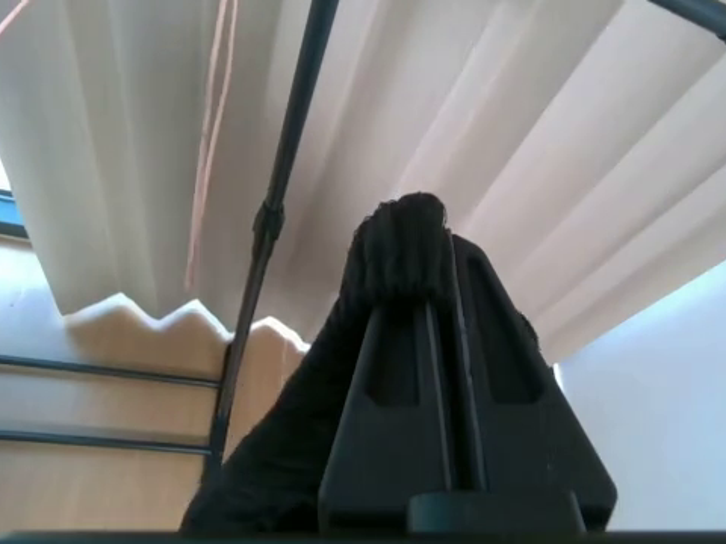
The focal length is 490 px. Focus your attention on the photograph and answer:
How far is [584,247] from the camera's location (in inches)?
38.90

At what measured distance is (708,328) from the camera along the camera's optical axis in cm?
104.2

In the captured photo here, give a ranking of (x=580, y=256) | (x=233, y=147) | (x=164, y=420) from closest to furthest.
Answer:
(x=233, y=147), (x=580, y=256), (x=164, y=420)

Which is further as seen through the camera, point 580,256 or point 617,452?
point 617,452

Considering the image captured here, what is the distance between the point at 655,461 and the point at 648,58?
0.936m

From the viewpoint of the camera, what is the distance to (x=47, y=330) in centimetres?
121.9

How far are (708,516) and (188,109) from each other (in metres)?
1.270

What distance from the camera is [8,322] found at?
1.200 meters

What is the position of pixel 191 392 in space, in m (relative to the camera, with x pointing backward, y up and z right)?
(-1.250, -0.296, -0.419)

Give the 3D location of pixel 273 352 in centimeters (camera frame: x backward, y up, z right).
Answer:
(-137.2, -22.0, -24.0)

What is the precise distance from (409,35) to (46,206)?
72.0 cm

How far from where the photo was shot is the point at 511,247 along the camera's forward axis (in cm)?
100.3

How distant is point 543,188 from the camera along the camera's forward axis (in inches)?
33.38

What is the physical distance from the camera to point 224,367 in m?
1.289

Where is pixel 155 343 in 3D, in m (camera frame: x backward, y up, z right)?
(-1.283, -0.180, -0.519)

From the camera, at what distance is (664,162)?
0.778 meters

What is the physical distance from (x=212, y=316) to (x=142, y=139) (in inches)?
25.82

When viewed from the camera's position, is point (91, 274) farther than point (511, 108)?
Yes

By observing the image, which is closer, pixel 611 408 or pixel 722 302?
pixel 722 302

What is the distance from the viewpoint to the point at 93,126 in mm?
826

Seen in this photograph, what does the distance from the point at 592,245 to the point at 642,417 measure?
0.512 metres

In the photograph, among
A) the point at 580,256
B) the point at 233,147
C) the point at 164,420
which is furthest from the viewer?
the point at 164,420

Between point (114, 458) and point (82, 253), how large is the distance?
459mm
